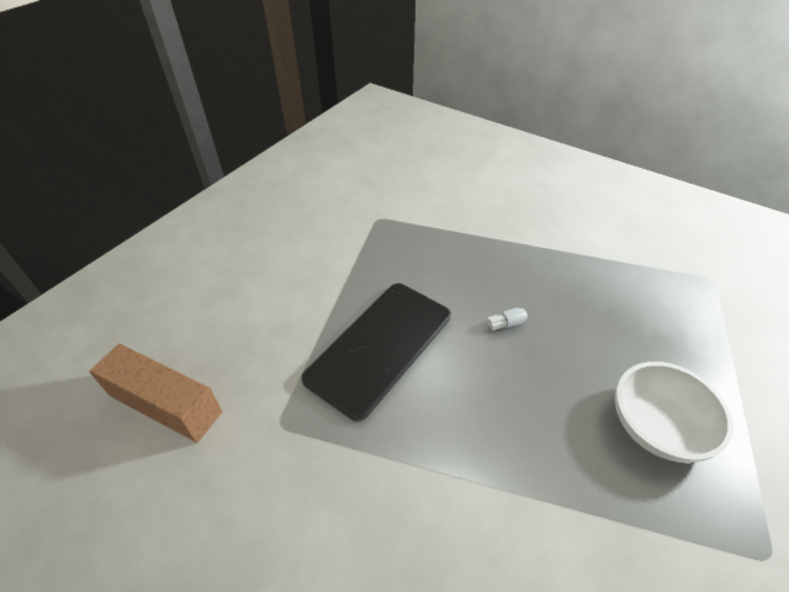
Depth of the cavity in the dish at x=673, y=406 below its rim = 24 mm
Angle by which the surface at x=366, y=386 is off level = 0 degrees
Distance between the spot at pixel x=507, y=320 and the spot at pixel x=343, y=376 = 166 mm
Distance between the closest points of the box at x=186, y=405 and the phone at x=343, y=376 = 71 mm
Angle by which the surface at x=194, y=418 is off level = 90 degrees
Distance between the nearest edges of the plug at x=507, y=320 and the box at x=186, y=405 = 257 mm
